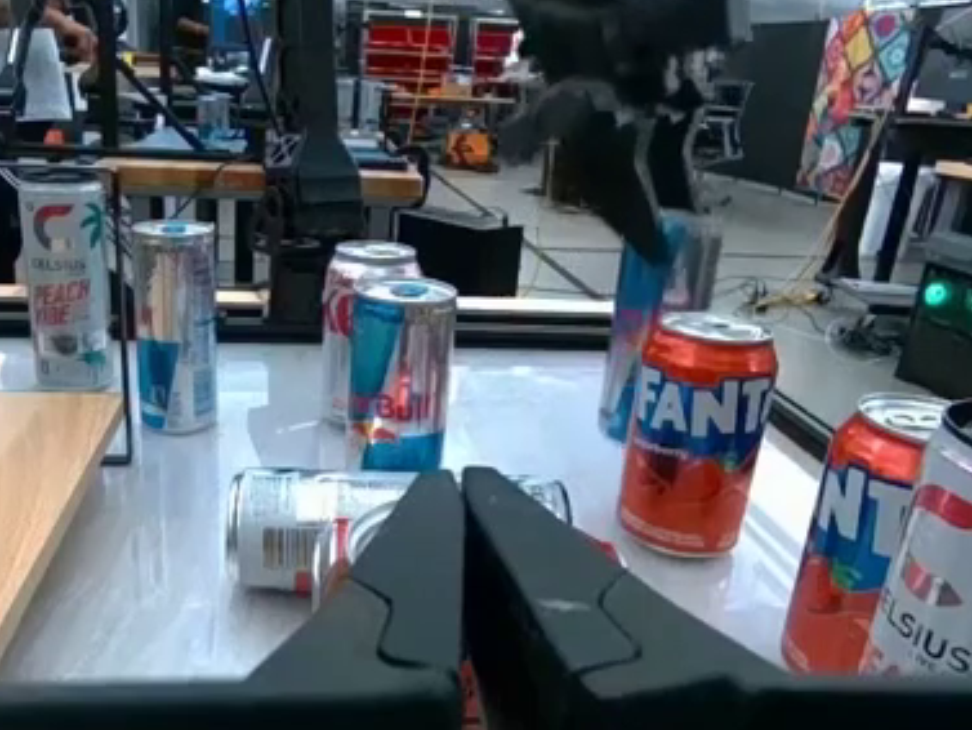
<question>After a 180-degree roll of the camera about its lens axis, is the red Fanta can near (710, 352) pictured to the right or left of the silver can near (176, 308)?
A: right
B: left</question>
<answer>B</answer>
<question>For an observer opposite the camera and looking at it, does the red Fanta can near (710, 352) appear to the left of the silver can near (176, 308)?
A: yes
B: no</question>
<answer>A</answer>
